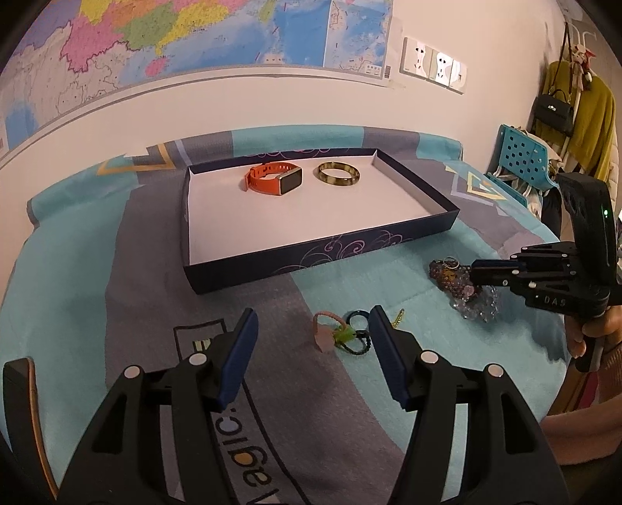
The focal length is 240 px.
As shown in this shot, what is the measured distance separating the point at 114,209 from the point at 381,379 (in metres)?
0.358

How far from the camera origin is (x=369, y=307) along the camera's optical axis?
0.178m

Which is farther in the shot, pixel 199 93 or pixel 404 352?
pixel 199 93

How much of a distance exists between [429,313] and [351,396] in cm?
9.7

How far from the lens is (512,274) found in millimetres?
153

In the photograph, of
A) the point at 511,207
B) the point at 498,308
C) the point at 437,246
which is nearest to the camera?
the point at 498,308

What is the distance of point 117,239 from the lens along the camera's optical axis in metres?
0.198

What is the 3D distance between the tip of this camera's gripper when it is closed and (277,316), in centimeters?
4.5

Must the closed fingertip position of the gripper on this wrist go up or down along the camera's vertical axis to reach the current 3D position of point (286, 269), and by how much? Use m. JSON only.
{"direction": "up", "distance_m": 0.020}

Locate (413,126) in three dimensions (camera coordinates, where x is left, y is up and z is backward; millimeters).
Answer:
(-241, 299, -478)

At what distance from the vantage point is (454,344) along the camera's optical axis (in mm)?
155

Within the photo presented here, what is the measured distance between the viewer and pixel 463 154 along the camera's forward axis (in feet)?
2.027

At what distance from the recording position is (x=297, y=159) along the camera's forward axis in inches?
12.76

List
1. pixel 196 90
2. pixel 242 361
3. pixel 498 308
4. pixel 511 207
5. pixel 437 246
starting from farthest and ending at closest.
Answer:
pixel 511 207
pixel 196 90
pixel 437 246
pixel 498 308
pixel 242 361

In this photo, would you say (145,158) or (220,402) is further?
(145,158)

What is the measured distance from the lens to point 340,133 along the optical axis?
40.9 centimetres

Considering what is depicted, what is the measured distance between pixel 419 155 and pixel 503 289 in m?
0.423

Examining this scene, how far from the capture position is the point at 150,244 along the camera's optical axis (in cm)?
20.0

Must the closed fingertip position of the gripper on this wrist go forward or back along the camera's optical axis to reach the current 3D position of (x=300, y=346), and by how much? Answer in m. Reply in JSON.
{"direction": "forward", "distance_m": 0.020}

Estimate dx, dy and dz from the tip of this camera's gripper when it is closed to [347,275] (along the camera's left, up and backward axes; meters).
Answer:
(-0.030, 0.014, -0.070)

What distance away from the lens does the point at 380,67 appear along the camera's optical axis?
35.4 centimetres

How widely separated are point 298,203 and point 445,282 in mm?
178

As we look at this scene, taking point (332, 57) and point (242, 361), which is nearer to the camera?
point (242, 361)

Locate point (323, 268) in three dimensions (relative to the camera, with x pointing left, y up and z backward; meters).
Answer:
(-0.010, -0.015, -0.204)

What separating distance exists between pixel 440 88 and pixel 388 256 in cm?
51.8

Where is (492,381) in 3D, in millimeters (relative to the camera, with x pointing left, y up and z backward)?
(-58, -42, -52)

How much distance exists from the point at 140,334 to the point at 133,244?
0.107m
